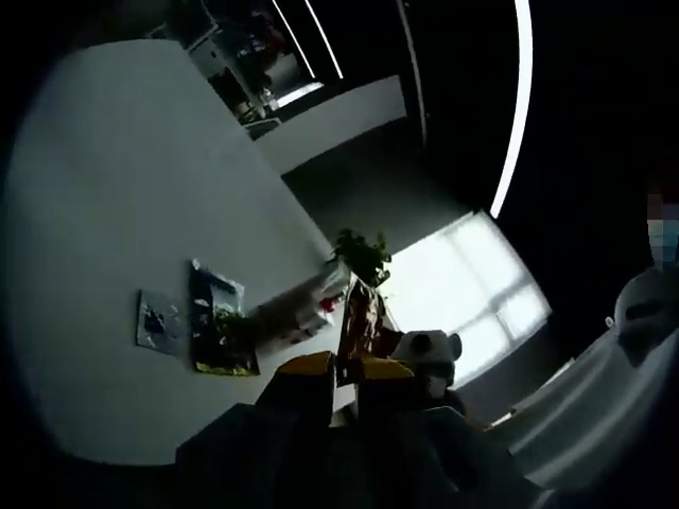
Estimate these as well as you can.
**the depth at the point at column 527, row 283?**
2054 mm

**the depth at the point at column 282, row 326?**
315 mm

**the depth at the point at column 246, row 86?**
1964 mm

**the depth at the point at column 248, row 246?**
476 mm

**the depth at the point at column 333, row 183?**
3470 mm

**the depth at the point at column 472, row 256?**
2471 mm

